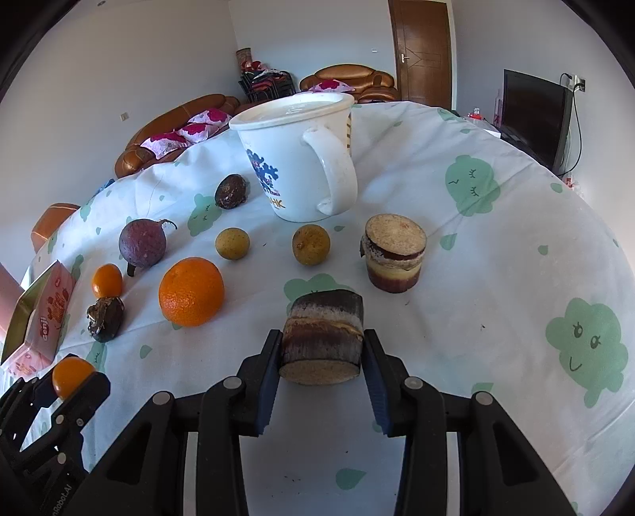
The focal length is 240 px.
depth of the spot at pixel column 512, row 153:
14.5cm
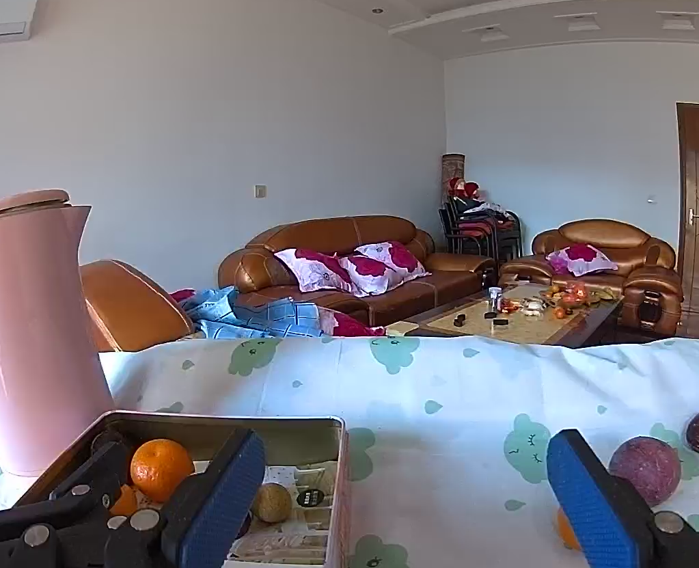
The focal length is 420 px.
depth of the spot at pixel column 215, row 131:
265.0cm
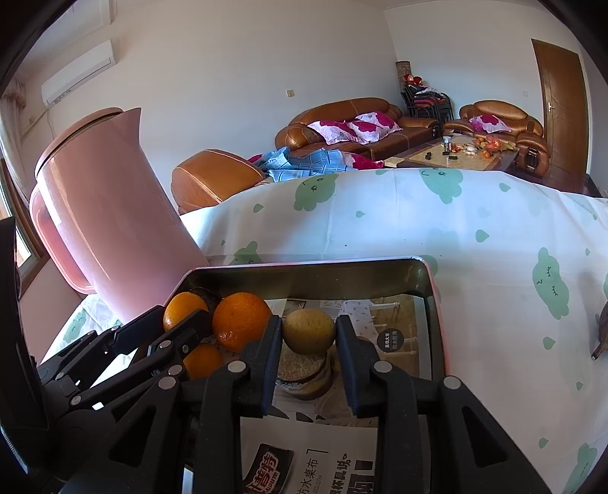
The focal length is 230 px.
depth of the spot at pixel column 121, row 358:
18.9cm
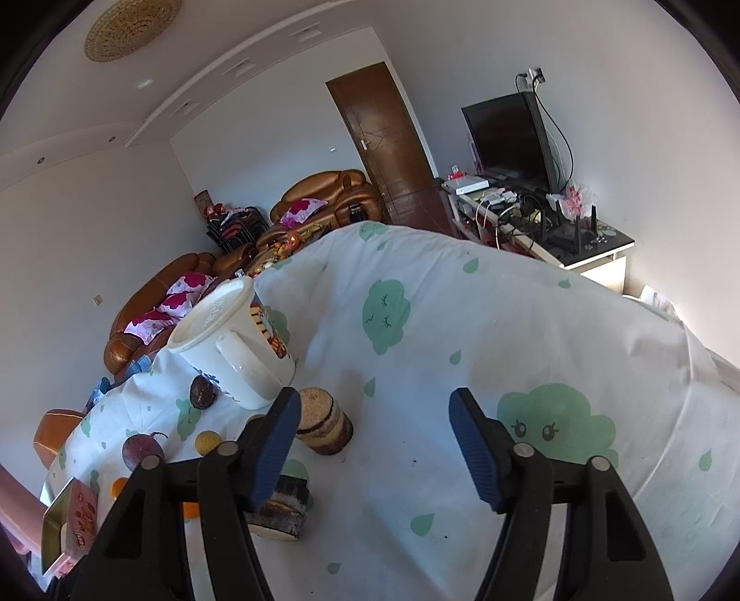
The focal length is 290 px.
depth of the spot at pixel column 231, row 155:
340.1cm
